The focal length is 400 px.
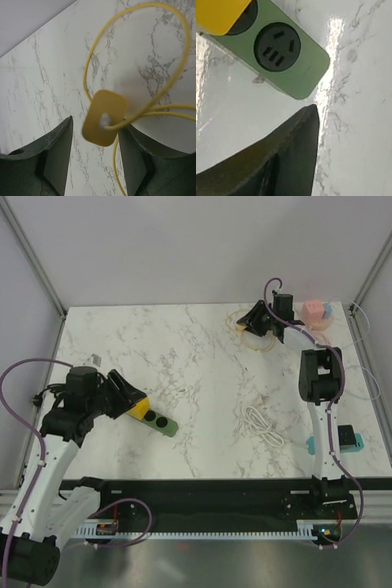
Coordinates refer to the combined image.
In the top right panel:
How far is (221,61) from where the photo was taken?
1.026 ft

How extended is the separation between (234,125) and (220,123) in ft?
0.038

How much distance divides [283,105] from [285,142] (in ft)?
0.799

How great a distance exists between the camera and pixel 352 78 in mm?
377

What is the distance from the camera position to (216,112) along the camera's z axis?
0.323m

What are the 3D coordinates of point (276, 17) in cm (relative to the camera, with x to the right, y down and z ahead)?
(-1.2, -5.8, 29.3)

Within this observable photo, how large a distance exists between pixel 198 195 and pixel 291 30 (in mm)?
236

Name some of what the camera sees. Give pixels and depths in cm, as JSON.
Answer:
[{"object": "green power strip", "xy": [288, 60], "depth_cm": 30.5}]

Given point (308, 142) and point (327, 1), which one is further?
point (327, 1)

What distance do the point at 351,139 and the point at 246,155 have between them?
30.6 centimetres

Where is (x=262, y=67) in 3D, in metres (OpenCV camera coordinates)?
(-0.022, -0.023, 0.297)

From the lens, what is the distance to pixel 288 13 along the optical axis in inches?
12.91

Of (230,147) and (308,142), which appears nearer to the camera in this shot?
(308,142)

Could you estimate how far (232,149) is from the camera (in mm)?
337

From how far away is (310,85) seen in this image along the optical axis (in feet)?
1.054

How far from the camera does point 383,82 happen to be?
0.399 m

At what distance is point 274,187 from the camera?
8.9cm
